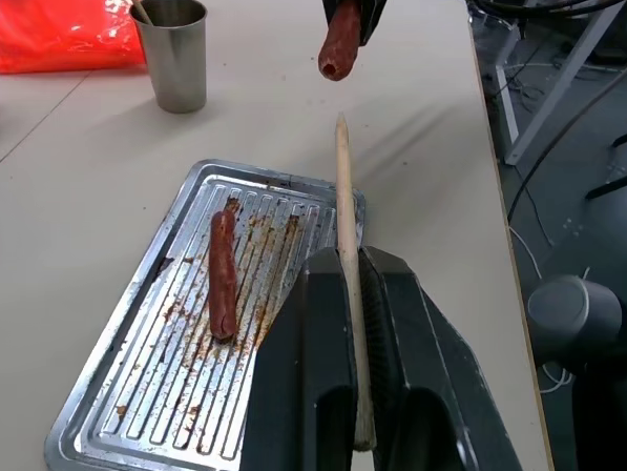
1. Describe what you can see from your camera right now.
My dark gripper holds a pointed wooden stick over a table, with a sausage-like item held in another dark gripper ahead, a similar one on a stained metal tray, and a metal cup nearby.
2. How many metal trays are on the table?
One tray
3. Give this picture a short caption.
Robot gripper holding a wooden skewer
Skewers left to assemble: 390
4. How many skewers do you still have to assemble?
I still have 390 skewers to assemble.
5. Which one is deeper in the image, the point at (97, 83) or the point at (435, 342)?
Checking the point at (435, 342) against the point at (97, 83), the farther from the camera turns out to be the point at (97, 83).
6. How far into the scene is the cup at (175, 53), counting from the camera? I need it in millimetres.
The cup at (175, 53) has a depth from the camera of 353 millimetres.
